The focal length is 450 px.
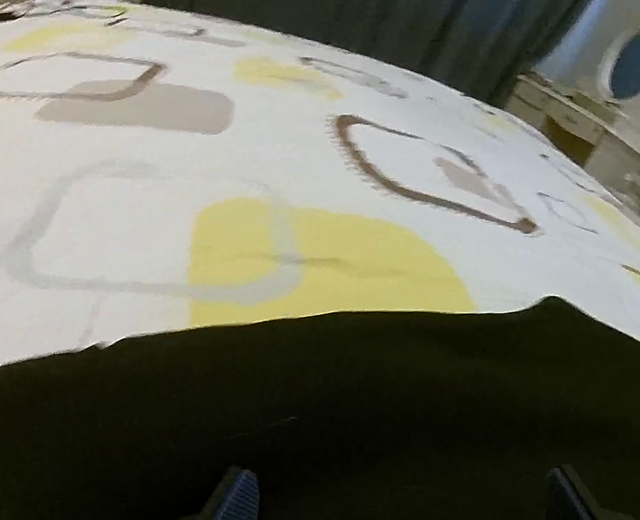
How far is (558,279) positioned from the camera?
1.239 ft

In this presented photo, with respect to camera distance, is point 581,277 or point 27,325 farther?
point 581,277

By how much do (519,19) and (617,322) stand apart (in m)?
3.21

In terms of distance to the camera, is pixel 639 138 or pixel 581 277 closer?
pixel 581 277

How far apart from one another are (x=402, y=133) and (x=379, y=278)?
402 mm

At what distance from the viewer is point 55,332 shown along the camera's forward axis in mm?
158

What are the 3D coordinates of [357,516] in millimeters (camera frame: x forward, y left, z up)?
(111, -9, -72)

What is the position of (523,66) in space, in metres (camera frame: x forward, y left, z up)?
(2.912, -1.426, 1.545)

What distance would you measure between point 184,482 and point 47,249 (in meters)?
0.15

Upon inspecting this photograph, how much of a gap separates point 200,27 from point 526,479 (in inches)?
45.22

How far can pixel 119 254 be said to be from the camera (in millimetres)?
209

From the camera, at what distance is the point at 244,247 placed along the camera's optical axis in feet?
0.81

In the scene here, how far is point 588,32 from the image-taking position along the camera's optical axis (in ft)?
8.91

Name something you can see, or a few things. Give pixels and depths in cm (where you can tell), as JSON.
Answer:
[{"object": "black pants", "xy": [399, 422]}, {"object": "patterned bedspread", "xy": [123, 175], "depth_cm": 27.6}]

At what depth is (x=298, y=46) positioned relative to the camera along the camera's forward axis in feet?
3.74

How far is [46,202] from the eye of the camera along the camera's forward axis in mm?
228

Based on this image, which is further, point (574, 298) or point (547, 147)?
point (547, 147)

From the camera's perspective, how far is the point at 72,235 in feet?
0.69
